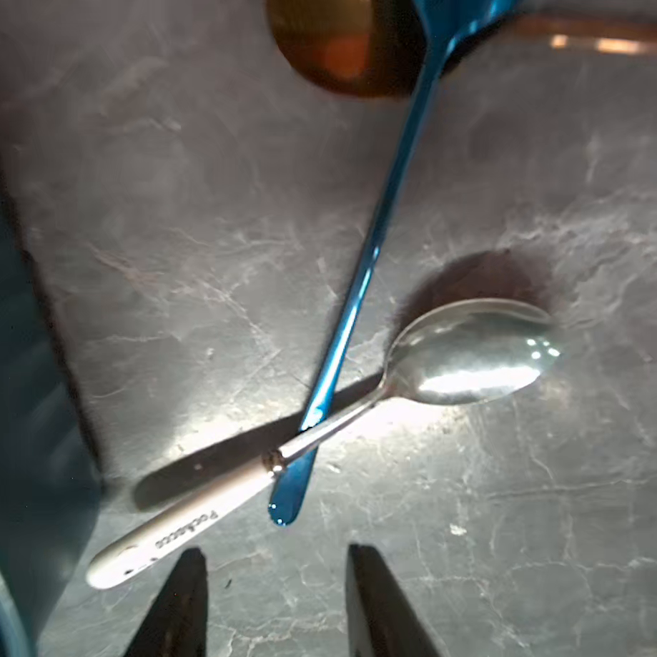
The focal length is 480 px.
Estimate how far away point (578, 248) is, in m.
0.14
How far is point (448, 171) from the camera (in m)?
0.14
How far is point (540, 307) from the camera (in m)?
0.15
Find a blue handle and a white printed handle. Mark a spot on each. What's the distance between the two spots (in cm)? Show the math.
Blue handle: pixel (291, 487), depth ≈ 17.7 cm
White printed handle: pixel (195, 514), depth ≈ 18.0 cm
Difference in the image plane ≈ 3.7 cm
Depth difference = 18.0 - 17.7 = 0.3 cm
Distance = √(difference in the image plane² + depth difference²) = √(3.7² + 0.3²) = 3.7 cm
